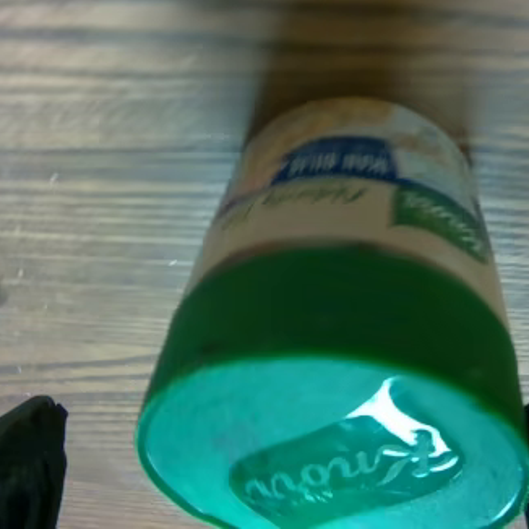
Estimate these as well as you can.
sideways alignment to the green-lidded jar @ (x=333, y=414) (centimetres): right by 0.5
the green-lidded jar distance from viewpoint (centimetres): 7.9
